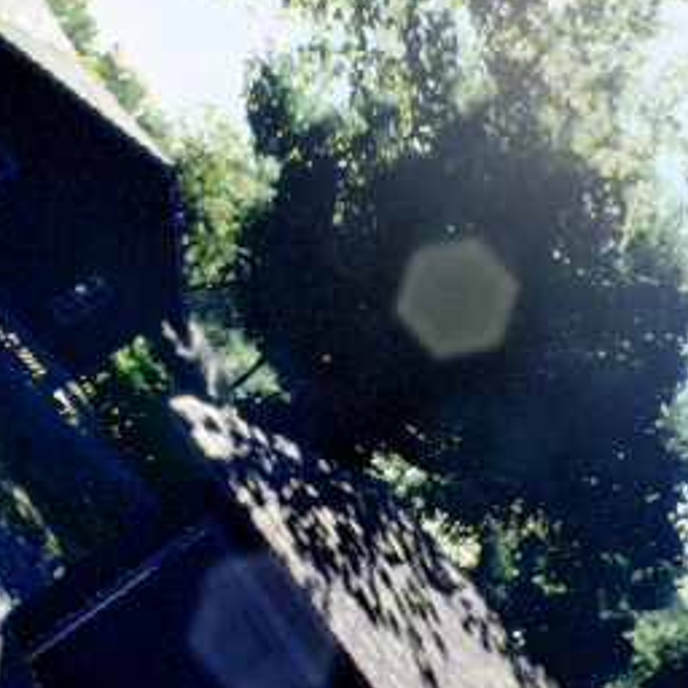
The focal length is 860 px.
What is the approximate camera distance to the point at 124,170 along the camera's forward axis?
22.8 meters

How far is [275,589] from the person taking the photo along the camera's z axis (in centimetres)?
1080

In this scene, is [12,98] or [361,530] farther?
[12,98]

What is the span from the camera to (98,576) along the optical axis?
37.5ft

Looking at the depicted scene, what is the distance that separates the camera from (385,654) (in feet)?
31.3

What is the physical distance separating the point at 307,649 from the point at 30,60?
1435cm

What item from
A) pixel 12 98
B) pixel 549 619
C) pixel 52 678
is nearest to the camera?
pixel 52 678

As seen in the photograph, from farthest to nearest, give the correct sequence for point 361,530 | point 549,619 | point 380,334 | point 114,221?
point 549,619 → point 380,334 → point 114,221 → point 361,530

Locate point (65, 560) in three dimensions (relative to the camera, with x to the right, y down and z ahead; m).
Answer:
(-5.20, 4.14, 16.01)

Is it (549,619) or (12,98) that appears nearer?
(12,98)

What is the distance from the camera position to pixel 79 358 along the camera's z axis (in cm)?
2596

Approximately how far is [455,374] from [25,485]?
83.2 ft

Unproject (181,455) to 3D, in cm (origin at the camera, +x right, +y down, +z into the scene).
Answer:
(-658, 474, 3516)

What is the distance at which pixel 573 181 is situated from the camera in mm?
37622

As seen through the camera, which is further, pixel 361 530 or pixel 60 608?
pixel 361 530

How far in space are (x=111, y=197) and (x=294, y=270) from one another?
13.6m

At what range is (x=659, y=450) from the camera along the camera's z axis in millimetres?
38270

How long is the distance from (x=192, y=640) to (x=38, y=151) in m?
14.3

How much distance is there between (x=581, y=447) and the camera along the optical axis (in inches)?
1576

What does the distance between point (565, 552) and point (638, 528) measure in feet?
14.7

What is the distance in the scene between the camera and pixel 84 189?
22.5 metres

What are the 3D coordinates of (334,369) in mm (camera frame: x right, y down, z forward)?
(-334, 1311, 37795)

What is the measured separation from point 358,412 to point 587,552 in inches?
601
